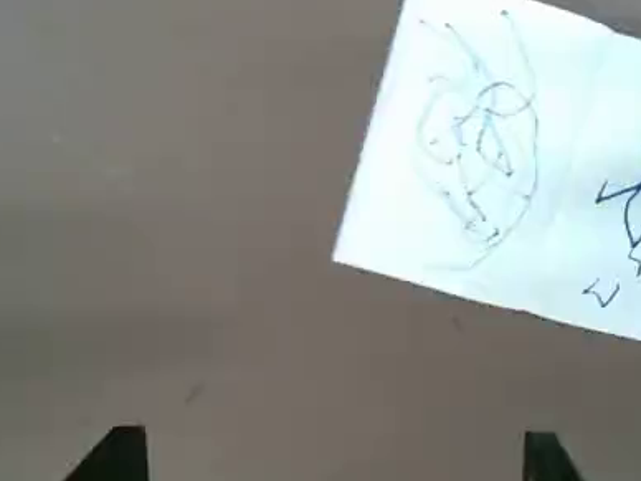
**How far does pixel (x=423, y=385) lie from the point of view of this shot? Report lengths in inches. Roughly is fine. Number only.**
19

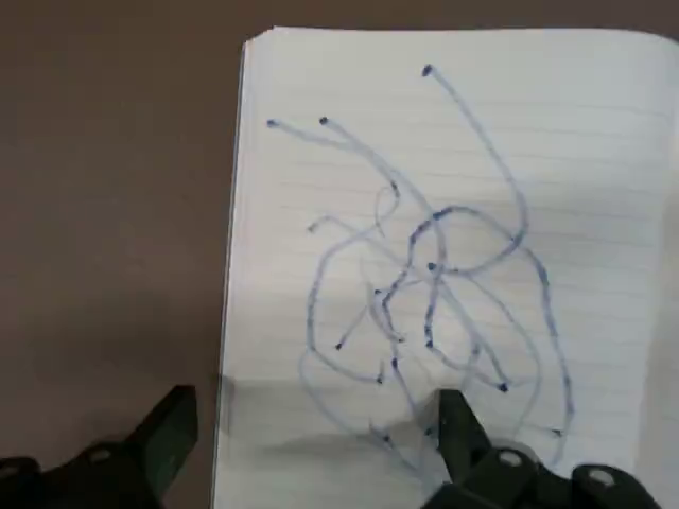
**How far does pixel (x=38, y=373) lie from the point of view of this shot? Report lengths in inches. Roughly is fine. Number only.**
7

